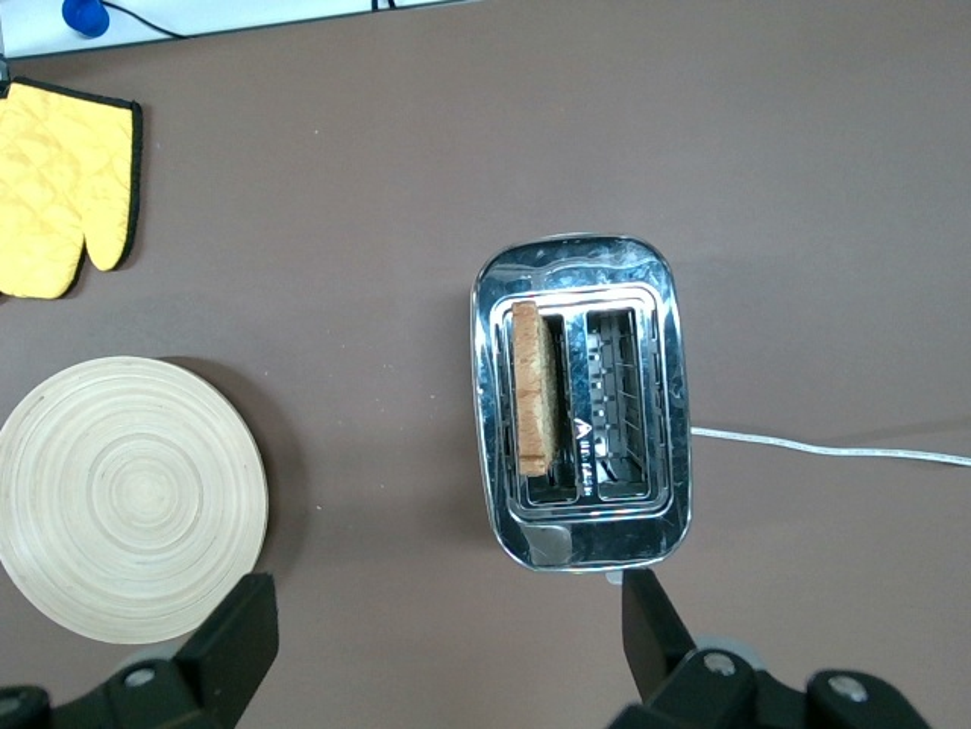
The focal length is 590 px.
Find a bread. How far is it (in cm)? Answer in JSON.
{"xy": [534, 356], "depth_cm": 40.2}
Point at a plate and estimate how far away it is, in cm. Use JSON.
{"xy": [132, 482], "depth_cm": 63.1}
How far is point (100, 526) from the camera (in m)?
0.636
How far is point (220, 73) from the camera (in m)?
0.626
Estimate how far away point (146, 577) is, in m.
0.631
